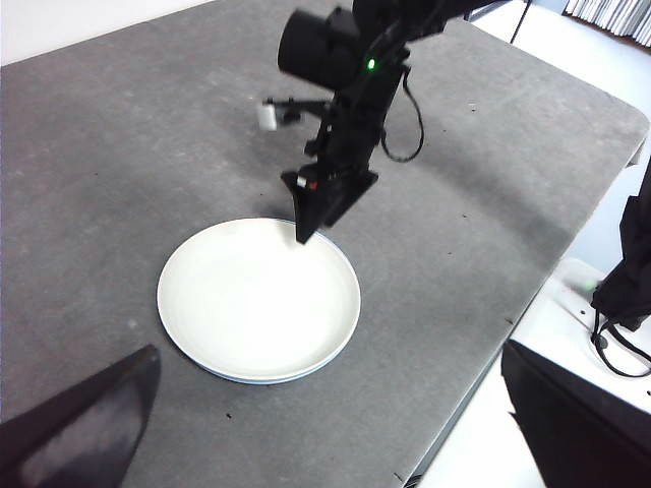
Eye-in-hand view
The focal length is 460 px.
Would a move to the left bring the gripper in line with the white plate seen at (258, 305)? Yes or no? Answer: yes
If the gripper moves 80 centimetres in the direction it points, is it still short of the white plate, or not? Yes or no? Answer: no
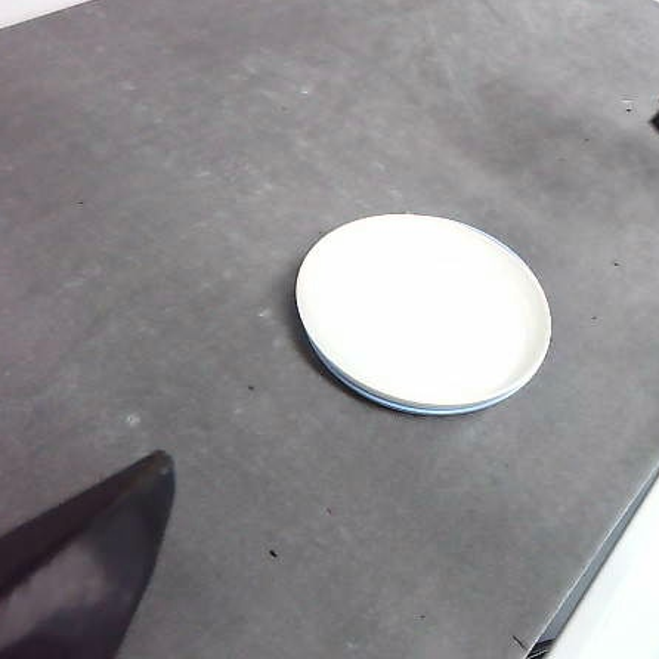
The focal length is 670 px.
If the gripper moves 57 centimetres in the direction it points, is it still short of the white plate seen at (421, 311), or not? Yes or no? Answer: no
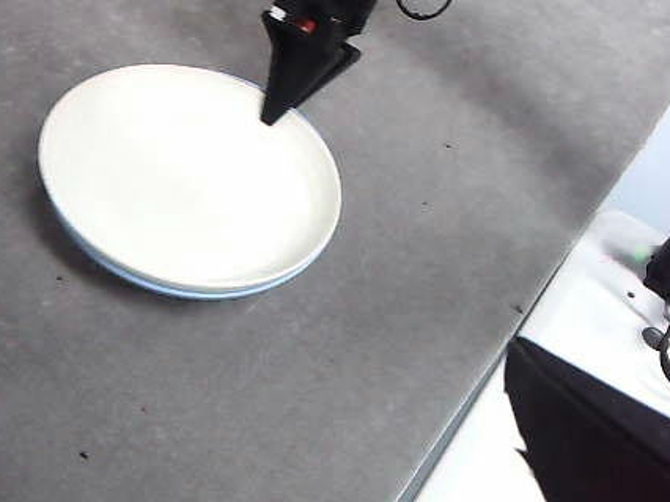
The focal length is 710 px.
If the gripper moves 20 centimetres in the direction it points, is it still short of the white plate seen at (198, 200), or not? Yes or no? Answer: yes
